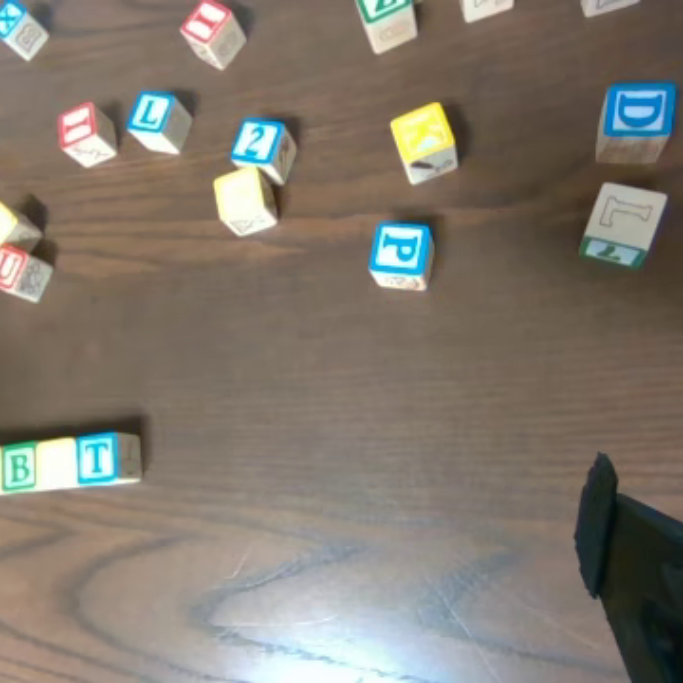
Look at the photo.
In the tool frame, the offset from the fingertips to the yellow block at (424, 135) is 9.4 cm right, 3.1 cm up and 29.8 cm forward.
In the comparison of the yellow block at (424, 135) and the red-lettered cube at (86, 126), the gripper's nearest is the yellow block.
